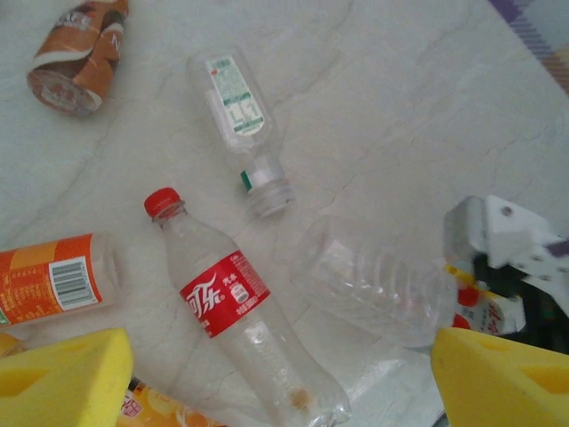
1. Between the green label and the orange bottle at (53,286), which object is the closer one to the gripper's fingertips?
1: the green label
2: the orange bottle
2
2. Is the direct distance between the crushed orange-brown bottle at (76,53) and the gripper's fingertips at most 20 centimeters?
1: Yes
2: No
2
